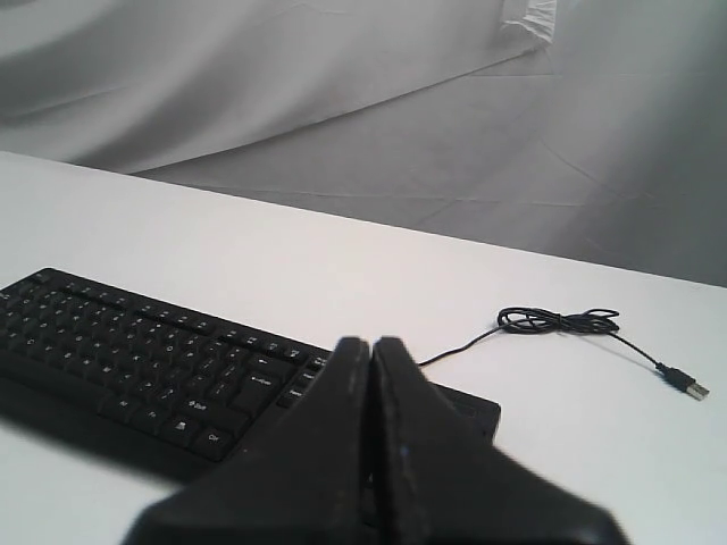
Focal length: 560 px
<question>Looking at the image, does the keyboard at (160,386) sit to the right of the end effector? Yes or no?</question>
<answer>no</answer>
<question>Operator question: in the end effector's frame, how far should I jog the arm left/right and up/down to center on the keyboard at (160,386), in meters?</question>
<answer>It's 0.140 meters to the left and 0.153 meters down.</answer>
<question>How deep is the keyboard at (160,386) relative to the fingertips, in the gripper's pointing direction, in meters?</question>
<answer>Looks like 0.236 meters.</answer>
